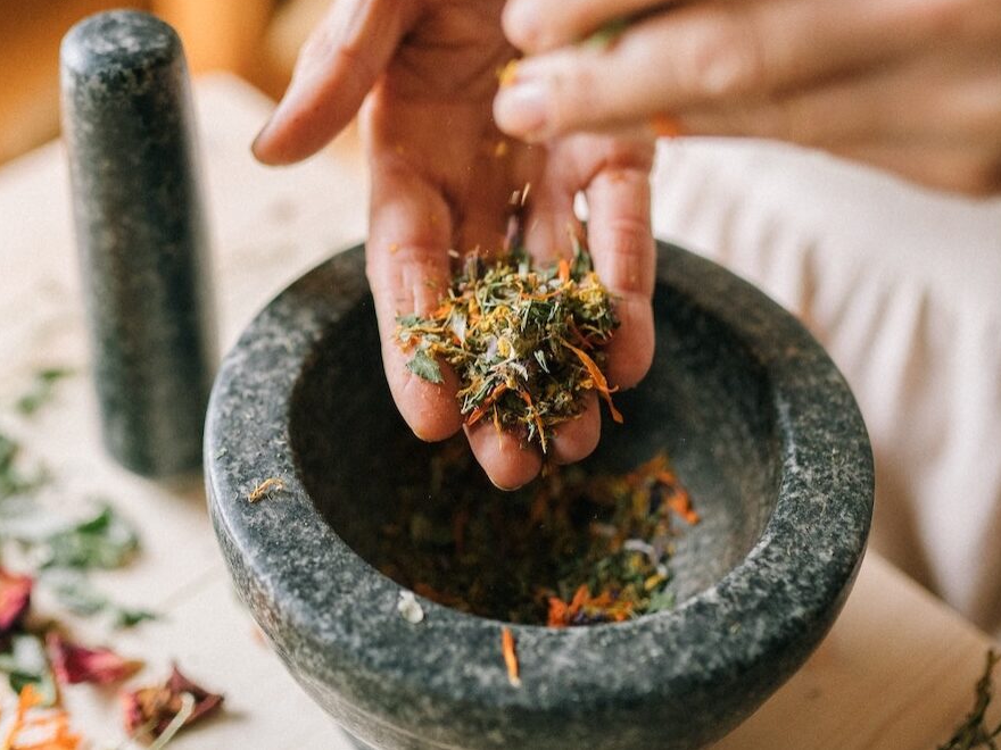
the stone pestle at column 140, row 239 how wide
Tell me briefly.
Looks like 3.5 cm.
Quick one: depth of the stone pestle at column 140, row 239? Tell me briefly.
Depth: 49.8 cm.
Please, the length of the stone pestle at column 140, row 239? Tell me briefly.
Roughly 13.5 cm at its longest.
